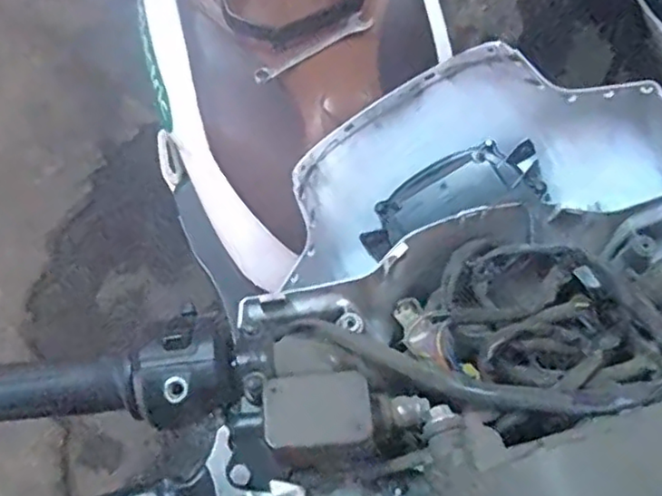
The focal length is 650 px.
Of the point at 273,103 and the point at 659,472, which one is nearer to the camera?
the point at 659,472

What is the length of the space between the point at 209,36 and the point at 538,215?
0.543 metres

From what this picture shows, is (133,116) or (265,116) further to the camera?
(133,116)

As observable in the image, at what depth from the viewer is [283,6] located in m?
0.769

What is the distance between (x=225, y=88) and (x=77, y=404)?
52.7 centimetres

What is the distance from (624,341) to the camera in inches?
14.90

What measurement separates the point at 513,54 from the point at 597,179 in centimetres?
13.9

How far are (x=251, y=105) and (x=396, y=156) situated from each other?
0.874 ft

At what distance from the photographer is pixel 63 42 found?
1.701 metres

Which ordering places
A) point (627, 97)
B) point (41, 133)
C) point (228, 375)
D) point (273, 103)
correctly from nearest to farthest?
point (228, 375)
point (627, 97)
point (273, 103)
point (41, 133)

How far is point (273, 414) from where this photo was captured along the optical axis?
12.91 inches

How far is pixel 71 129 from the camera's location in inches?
62.95

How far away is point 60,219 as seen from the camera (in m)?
1.480

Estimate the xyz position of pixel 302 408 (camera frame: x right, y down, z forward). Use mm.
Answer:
(-15, 81, 329)

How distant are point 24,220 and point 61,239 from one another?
4.79 inches

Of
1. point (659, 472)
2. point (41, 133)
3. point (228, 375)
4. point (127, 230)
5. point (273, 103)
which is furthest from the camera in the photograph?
point (41, 133)

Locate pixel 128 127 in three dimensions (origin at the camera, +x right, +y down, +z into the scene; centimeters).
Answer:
(-51.1, -30.5, 159.1)

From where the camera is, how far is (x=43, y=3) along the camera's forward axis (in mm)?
1735

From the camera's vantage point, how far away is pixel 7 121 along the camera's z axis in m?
1.620

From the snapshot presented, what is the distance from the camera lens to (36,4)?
1.733 metres

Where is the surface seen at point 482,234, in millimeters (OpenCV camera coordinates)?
(98, -9, 426)

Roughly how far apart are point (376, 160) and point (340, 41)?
0.770 feet
